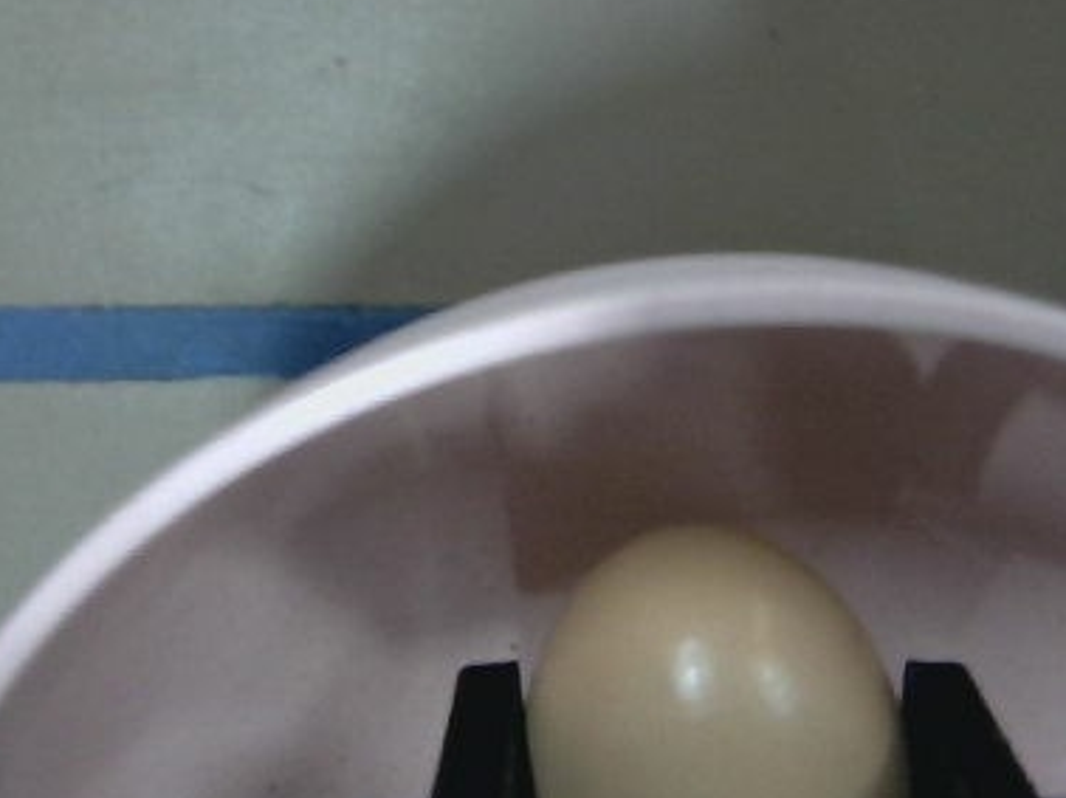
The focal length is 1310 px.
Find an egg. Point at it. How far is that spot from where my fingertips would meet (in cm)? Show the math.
Where the fingertips would meet: pixel (709, 744), depth ≈ 16.0 cm
Egg: pixel (709, 706), depth ≈ 13.3 cm
Ahead = object depth - fingertip depth = 13.3 - 16.0 = -2.7 cm
Right of the fingertips ≈ -0.2 cm
Down from the fingertips ≈ -1.4 cm
Total distance = √(ahead² + right² + down²) = √((-2.7)² + (-0.2)² + (-1.4)²) = 3.0 cm
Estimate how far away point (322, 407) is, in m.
0.094
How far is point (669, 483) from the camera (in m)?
0.161
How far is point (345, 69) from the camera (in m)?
0.156
